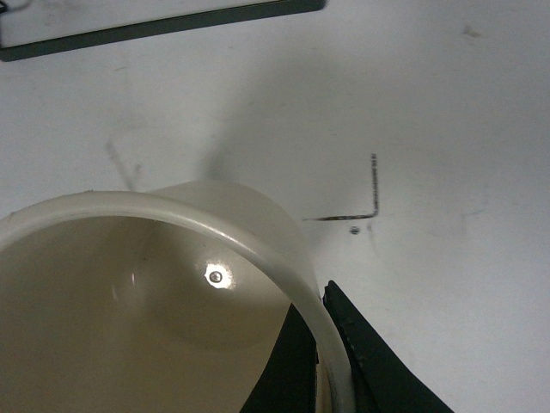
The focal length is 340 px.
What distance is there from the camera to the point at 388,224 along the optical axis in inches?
7.32

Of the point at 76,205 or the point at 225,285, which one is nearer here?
the point at 76,205

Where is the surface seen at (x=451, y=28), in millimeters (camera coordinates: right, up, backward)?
(92, 95, -178)

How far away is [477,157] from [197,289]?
158 mm

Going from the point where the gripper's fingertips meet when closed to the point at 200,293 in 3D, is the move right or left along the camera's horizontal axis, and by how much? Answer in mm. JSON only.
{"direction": "left", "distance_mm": 42}

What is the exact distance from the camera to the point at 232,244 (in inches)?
2.46

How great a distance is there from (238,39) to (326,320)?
17.6 centimetres

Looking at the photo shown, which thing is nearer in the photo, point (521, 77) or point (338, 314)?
point (338, 314)

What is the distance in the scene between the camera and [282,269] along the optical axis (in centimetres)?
6.3

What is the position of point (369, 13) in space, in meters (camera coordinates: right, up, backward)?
(0.051, 0.107, -0.184)

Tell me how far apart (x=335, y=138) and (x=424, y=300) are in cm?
10.0

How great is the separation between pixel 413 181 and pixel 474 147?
36mm

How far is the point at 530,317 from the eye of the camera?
17.7 cm

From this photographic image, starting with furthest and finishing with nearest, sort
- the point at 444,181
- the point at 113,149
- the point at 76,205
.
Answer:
the point at 113,149 → the point at 444,181 → the point at 76,205

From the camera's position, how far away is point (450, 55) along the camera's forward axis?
7.01 inches

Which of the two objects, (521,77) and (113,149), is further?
(113,149)

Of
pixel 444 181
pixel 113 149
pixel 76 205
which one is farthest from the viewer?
pixel 113 149

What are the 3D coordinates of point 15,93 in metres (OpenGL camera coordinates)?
(-0.168, 0.076, -0.219)

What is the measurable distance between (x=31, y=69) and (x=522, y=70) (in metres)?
0.285

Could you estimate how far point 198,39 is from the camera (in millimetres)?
198

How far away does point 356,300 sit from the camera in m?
0.190

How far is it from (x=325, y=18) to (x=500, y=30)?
90 millimetres

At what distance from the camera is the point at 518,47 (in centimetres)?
17.3

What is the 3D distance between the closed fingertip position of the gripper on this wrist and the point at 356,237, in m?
0.096

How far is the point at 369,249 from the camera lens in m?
0.188

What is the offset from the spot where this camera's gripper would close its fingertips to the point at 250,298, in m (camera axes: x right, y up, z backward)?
(-0.019, -0.018, -0.057)

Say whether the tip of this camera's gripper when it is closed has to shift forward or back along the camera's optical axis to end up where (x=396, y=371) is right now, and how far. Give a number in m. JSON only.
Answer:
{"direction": "back", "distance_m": 0.034}
